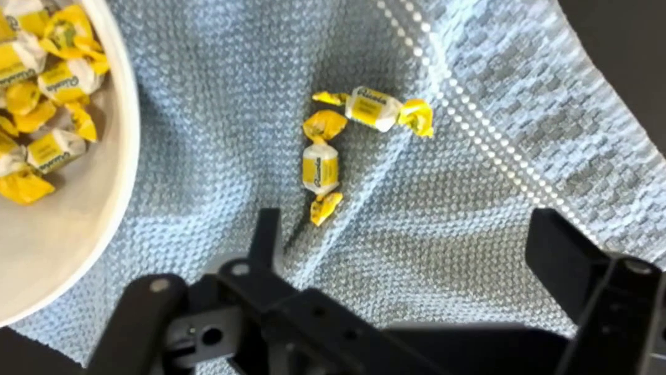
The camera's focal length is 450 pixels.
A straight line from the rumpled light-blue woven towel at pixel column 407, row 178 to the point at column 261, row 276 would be 13.9 cm long.
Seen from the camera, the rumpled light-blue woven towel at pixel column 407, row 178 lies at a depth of 23.7 cm.
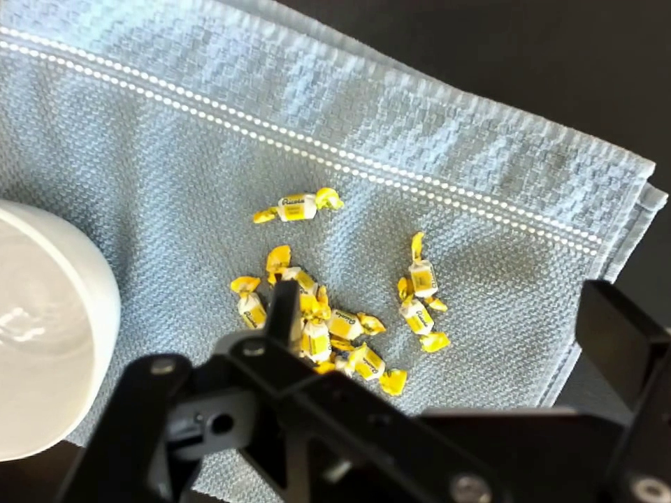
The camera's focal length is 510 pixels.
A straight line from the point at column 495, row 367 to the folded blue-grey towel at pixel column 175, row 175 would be 24.5 cm long.
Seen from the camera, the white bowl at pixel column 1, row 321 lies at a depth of 35.6 cm.
